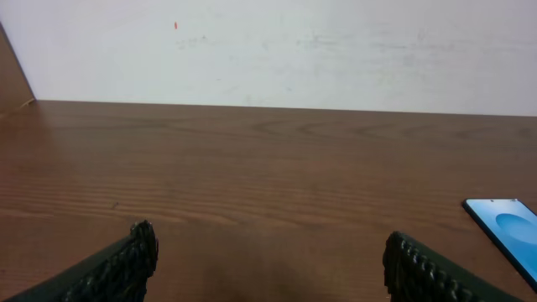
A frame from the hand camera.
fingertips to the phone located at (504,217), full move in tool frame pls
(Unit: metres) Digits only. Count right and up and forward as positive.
[+0.282, -0.142, +0.186]

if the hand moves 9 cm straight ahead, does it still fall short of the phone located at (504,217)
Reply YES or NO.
YES

